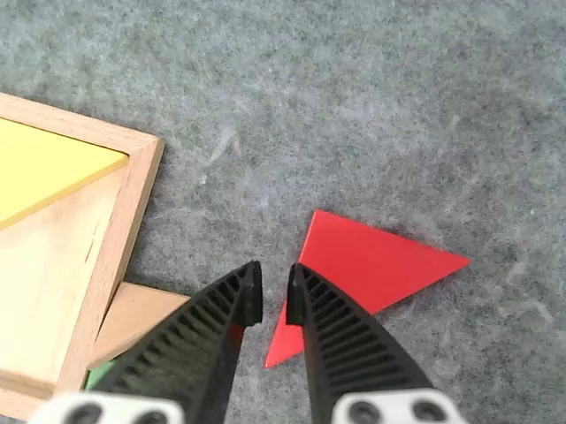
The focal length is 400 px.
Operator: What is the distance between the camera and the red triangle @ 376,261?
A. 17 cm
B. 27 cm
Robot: A
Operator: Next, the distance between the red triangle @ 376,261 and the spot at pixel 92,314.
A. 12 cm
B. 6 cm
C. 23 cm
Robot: A
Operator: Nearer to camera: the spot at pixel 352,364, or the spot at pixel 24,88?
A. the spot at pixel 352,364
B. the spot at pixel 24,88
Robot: A
